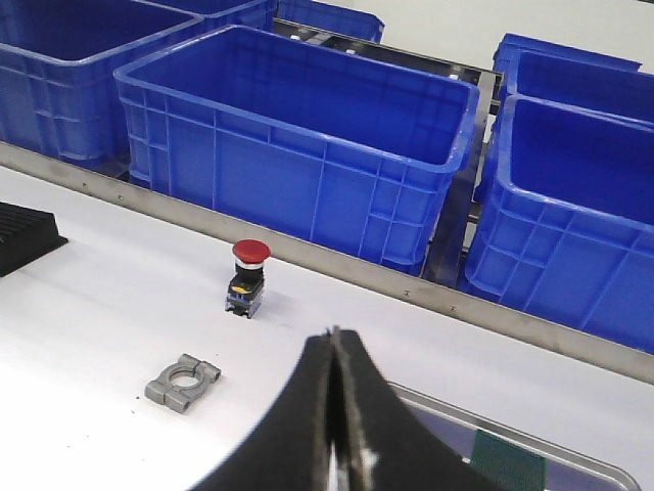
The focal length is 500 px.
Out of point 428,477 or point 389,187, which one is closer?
point 428,477

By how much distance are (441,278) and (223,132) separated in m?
0.316

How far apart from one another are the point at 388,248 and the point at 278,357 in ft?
0.651

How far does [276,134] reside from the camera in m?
0.576

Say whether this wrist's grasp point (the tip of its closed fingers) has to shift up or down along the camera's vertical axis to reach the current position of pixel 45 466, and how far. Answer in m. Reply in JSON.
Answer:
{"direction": "down", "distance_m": 0.130}

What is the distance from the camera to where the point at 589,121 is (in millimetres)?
744

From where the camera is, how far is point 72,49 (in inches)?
39.09

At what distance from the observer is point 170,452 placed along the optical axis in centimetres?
38.1

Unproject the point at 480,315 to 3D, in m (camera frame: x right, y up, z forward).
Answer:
(0.186, -0.097, 0.600)

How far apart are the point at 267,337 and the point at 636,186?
61.4 cm

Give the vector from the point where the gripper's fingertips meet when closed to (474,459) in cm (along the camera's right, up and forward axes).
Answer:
(12.3, -15.7, 30.9)

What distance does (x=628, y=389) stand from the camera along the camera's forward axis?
55.1 centimetres

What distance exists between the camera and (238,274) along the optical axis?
0.519 meters

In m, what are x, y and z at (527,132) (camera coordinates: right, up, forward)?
(0.312, 0.155, 0.775)

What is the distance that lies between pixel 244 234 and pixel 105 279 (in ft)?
0.583

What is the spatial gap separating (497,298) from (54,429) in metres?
0.464

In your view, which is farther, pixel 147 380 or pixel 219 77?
pixel 219 77

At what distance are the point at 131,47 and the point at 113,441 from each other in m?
0.524

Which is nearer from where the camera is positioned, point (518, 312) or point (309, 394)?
point (309, 394)

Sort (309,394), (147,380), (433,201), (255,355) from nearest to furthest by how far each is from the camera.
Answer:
(309,394) < (147,380) < (255,355) < (433,201)

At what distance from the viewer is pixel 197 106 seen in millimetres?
589

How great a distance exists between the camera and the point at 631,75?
3.206ft

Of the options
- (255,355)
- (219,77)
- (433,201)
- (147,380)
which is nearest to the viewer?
(147,380)

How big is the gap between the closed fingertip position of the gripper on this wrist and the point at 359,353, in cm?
1.8

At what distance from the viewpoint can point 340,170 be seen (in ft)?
1.874

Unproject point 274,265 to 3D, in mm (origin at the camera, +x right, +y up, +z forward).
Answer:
(-63, -40, 637)

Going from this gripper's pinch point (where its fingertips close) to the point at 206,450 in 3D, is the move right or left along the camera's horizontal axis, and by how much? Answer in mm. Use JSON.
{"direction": "left", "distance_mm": 93}
